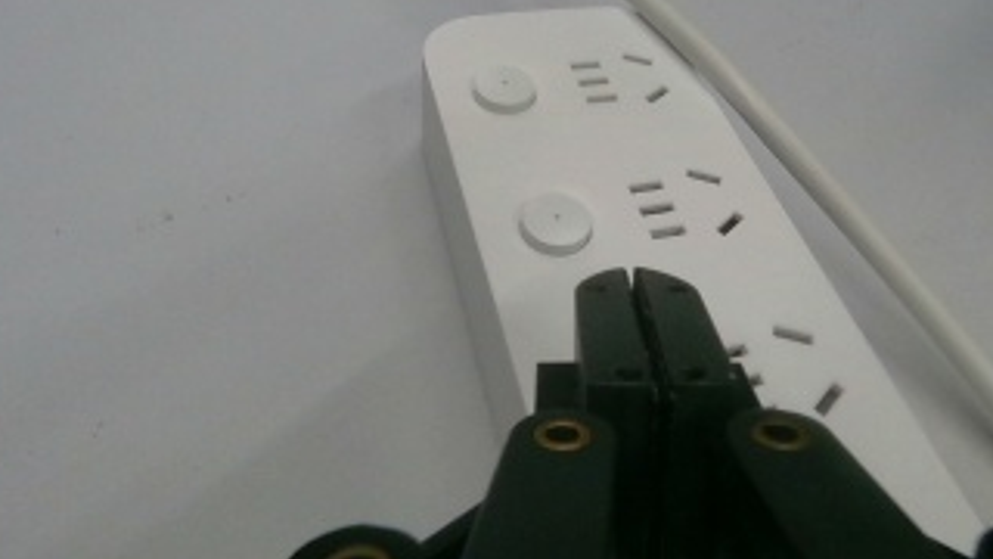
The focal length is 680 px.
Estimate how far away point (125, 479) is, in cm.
12.7
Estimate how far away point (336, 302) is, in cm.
15.5
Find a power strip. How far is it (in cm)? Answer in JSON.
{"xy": [597, 175], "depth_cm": 14.6}
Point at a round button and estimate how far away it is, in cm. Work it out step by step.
Location: (553, 215)
Endpoints: (519, 225), (591, 225)
Size in pixels = 591 - 519 = 72 px
Physical size ≈ 1.4 cm
Depth = focal length × physical size / size in pixels = 680 × 1.4 / 72 = 13.2 cm
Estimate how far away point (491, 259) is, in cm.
12.9
